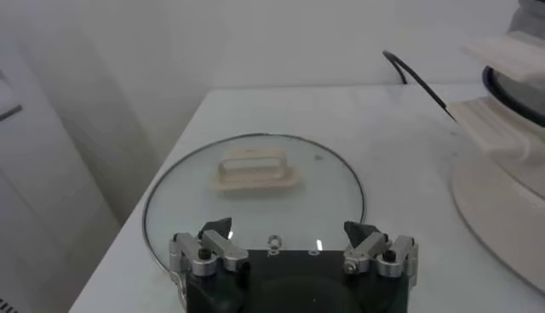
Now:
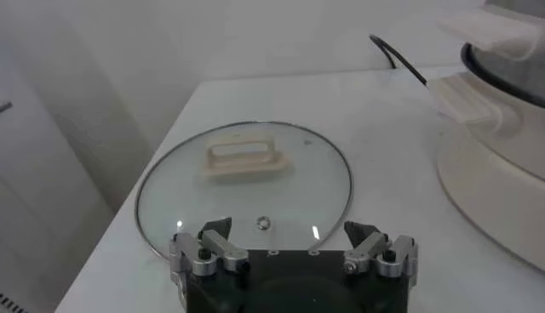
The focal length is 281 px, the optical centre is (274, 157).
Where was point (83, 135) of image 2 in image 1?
[90, 139]
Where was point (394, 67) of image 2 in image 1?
[405, 82]
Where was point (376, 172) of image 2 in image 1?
[389, 192]
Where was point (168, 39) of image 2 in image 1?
[179, 47]
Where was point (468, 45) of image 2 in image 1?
[489, 68]
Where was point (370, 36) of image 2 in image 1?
[384, 52]
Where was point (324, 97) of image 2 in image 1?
[334, 111]
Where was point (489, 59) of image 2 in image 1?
[513, 85]
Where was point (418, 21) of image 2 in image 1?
[431, 38]
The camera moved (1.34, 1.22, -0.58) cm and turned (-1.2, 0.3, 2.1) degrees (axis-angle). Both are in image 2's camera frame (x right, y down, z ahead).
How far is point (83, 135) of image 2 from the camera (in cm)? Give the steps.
Same point in image 1: (90, 139)
Lens distortion: small
Without the rotation = (90, 139) rotated by (1.2, -0.3, -2.1) degrees = (87, 140)
Shift in y = 140 − 135 = 5 px, too small to triangulate
Estimated depth ≈ 76.1 cm
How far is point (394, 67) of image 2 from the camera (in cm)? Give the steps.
Same point in image 1: (405, 82)
Lens distortion: small
Without the rotation = (405, 82) rotated by (1.2, -0.3, -2.1) degrees = (401, 71)
Shift in x = 401 − 394 = 7 px, too small to triangulate
Estimated depth ≈ 63.4 cm
